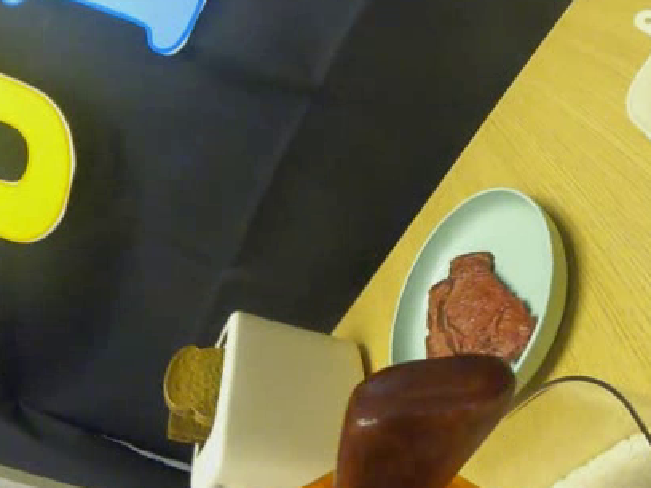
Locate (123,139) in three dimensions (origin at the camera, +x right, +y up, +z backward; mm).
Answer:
(-270, 157, -633)

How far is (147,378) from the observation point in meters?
0.919

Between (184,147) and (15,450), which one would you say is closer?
(184,147)

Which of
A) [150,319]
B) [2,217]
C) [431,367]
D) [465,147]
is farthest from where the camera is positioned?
[150,319]

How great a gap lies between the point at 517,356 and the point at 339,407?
20.0cm

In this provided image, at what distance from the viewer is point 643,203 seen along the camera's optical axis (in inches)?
11.12

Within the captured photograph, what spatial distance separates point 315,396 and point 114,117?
464 mm

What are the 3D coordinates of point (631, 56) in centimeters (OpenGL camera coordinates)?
(24.3, 17.6, -33.7)

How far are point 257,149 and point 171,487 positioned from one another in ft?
3.186

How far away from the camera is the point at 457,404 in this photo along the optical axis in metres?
0.076

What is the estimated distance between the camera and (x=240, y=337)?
489 mm

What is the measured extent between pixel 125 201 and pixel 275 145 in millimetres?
243

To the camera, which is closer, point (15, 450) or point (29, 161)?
point (29, 161)

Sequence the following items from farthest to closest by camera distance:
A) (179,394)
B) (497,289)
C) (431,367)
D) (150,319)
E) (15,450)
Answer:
(15,450)
(150,319)
(179,394)
(497,289)
(431,367)

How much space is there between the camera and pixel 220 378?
46.2 centimetres

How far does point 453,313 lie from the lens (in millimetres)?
398

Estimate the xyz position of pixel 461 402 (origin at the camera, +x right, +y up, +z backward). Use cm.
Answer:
(2.1, -2.9, -7.6)

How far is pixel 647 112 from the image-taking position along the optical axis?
0.954 ft

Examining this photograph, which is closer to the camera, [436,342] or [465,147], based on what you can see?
[436,342]

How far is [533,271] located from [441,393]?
304 millimetres

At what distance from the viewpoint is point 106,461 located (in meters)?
1.075

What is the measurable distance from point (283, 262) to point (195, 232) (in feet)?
0.449

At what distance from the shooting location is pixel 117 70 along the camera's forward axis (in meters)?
0.572
